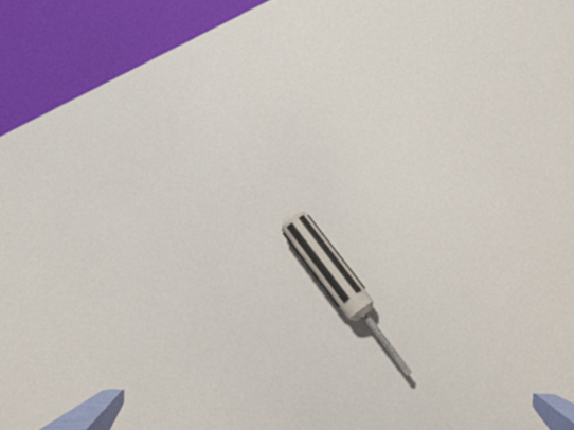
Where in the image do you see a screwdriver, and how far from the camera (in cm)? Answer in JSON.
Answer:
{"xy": [333, 273], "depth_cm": 25.6}

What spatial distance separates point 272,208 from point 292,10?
4.48 inches

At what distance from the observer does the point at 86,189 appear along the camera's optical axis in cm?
30.2

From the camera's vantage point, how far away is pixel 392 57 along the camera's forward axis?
11.49 inches

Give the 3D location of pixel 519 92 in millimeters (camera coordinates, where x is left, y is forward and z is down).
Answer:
(-118, 277, -62)

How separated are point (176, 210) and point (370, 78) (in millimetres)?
125

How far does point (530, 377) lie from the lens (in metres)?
0.248

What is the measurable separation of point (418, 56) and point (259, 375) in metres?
0.184

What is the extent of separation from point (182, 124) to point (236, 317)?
110 millimetres

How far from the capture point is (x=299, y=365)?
26.4 cm

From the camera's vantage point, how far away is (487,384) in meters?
0.250

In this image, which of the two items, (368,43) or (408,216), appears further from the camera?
(368,43)

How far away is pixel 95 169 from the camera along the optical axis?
304 mm

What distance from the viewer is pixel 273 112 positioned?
29.5 cm

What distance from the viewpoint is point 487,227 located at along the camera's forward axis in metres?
0.265

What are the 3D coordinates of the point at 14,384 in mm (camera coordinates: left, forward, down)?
(144, 283, 90)
